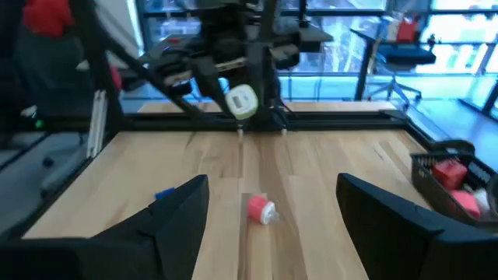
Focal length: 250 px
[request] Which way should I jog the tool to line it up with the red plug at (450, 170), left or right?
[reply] Right.
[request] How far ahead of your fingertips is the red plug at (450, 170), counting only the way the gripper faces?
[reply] 263 millimetres.
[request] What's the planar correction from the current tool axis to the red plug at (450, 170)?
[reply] 306 millimetres right, 132 millimetres down.
